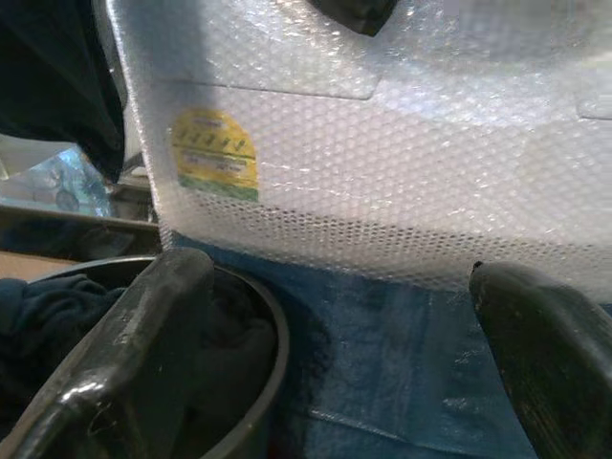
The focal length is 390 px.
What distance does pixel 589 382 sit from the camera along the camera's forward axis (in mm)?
60

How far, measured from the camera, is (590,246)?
32.2cm

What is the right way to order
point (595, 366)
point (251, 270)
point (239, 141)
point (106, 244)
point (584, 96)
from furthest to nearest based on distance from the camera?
point (106, 244) → point (251, 270) → point (239, 141) → point (584, 96) → point (595, 366)

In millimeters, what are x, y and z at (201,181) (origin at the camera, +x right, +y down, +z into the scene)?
(-103, -45, 368)

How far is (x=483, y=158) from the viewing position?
291mm

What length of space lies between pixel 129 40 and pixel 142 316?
1.075 ft

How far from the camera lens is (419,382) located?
424 millimetres

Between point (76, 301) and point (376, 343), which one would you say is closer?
point (76, 301)

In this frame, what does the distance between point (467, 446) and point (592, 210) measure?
0.990 feet

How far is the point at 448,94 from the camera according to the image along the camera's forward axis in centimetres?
27.4

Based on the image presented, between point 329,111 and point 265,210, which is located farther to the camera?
point 265,210

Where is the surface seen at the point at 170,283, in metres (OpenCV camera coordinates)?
(-0.026, 0.011, 0.073)

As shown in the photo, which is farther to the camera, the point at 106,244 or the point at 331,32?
the point at 106,244

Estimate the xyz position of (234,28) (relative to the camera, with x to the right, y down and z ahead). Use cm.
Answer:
(-5.5, -14.8, 28.4)

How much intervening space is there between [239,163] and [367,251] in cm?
14.2

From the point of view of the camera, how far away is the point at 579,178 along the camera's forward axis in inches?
11.45

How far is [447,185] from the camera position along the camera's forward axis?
1.005 feet

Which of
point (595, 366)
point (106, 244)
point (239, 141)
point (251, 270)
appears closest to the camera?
point (595, 366)

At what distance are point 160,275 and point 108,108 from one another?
0.192 meters

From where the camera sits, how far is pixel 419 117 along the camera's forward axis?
0.934 ft

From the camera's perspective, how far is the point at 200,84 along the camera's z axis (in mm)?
314

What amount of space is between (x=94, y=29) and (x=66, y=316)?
8.29 inches

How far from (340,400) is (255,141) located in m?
0.315
